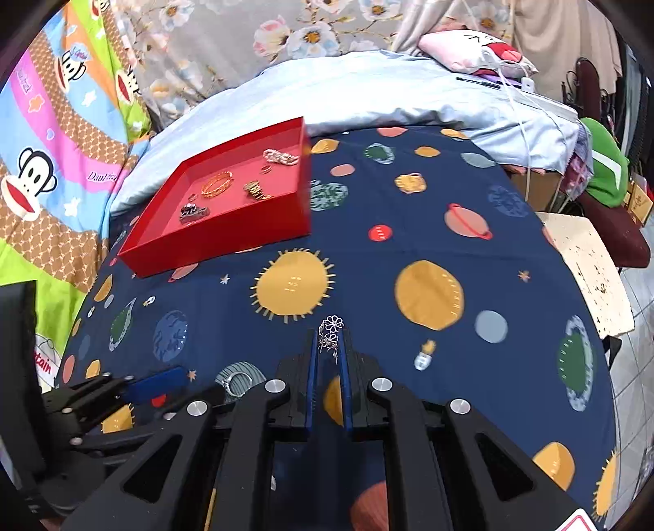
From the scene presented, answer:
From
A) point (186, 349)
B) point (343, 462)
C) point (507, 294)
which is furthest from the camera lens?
point (186, 349)

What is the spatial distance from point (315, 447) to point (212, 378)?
96 mm

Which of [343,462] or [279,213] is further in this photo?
[279,213]

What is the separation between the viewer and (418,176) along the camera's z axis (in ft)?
0.86

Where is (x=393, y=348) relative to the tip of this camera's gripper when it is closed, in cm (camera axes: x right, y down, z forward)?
(4.1, 1.1, 2.7)

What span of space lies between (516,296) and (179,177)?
498 mm

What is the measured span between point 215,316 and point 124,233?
1.288 ft

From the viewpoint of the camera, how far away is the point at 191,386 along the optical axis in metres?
0.17

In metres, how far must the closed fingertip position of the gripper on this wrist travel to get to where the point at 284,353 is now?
0.06

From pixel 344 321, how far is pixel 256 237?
119 millimetres

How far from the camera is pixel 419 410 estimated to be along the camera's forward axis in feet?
0.20

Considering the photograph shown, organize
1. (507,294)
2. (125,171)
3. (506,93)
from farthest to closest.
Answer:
(125,171), (506,93), (507,294)

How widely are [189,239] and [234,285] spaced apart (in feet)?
0.23

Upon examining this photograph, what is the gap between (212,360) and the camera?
17.9cm

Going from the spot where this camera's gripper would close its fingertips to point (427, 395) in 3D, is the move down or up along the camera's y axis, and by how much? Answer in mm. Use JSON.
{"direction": "down", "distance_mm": 36}

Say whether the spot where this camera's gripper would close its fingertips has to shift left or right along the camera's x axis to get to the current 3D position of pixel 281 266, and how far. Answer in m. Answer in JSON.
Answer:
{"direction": "left", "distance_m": 0.042}

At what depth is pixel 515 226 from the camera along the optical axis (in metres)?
0.19

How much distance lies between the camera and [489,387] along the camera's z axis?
123mm

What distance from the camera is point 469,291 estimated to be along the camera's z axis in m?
0.17

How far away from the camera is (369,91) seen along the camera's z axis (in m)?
0.45

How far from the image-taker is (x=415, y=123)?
14.02 inches

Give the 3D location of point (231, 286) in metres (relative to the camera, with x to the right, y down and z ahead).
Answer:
(-0.088, 0.010, 0.219)

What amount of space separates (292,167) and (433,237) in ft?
0.74

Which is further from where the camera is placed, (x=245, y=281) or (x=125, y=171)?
(x=125, y=171)

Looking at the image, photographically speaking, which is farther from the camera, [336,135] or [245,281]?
[336,135]

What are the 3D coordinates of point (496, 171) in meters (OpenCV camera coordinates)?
(0.208, -0.129, 0.246)

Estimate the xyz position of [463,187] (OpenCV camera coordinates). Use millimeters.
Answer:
(147, -95, 236)
